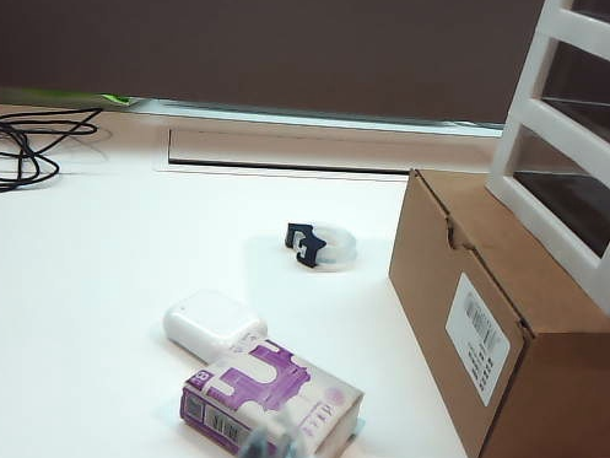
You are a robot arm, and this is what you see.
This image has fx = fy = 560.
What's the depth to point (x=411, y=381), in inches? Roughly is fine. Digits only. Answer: 13
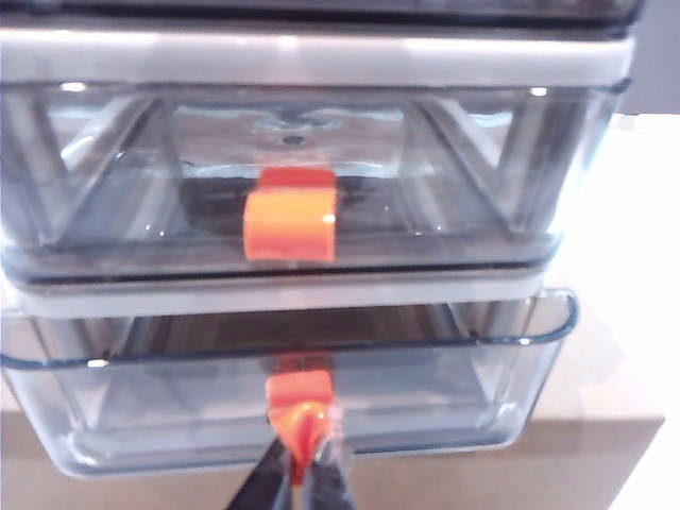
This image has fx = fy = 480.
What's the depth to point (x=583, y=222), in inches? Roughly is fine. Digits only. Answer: 18
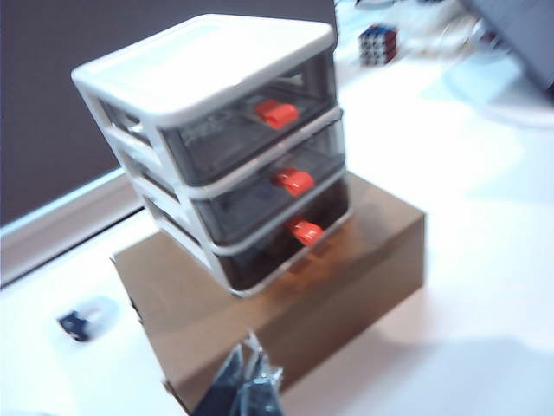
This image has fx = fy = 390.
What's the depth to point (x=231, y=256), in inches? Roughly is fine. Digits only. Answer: 11
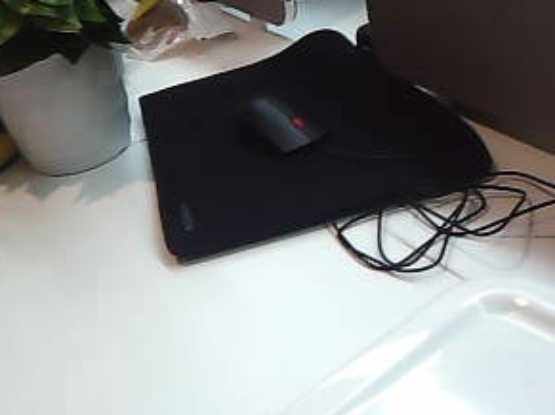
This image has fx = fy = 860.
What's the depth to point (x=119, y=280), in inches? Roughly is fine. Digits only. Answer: 28
